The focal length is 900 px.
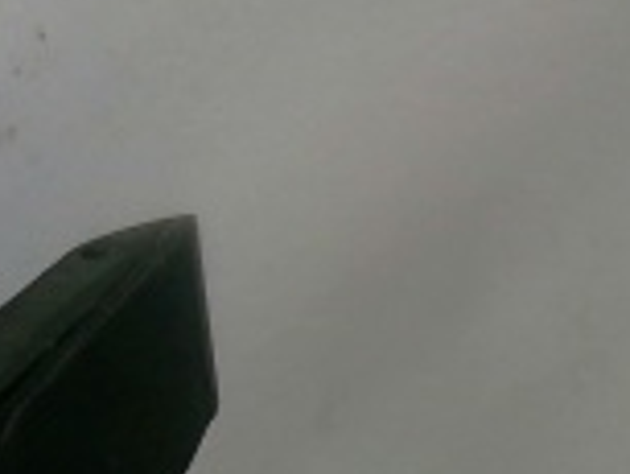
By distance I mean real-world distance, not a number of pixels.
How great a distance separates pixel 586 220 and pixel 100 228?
122 millimetres

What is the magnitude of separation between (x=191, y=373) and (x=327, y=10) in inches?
5.82

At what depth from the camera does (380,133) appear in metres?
0.227

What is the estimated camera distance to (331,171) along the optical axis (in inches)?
9.04

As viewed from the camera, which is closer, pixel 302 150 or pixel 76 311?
pixel 76 311

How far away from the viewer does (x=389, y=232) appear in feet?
0.750

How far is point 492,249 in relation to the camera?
22.5cm

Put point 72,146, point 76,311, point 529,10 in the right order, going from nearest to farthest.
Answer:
point 76,311, point 529,10, point 72,146

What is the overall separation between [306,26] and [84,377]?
164mm

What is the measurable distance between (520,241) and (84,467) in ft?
0.535

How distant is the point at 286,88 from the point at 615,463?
128 mm

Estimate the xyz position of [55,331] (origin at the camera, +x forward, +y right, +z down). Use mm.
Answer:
(78, -20, 7)

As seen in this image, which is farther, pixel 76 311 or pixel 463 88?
pixel 463 88

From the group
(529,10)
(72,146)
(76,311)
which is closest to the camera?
(76,311)

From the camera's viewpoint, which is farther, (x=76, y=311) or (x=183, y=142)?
(x=183, y=142)

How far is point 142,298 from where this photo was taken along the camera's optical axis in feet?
0.284

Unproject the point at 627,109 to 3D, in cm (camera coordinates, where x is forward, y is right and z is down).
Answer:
(21.7, 7.9, -3.3)

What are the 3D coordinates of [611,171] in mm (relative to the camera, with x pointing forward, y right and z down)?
(219, 75, -17)

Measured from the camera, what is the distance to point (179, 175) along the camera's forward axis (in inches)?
9.27

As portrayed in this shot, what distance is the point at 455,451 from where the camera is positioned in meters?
0.231

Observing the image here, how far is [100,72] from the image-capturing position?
23.6 cm

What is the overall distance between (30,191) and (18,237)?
0.039 feet

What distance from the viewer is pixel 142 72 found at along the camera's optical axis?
235 millimetres
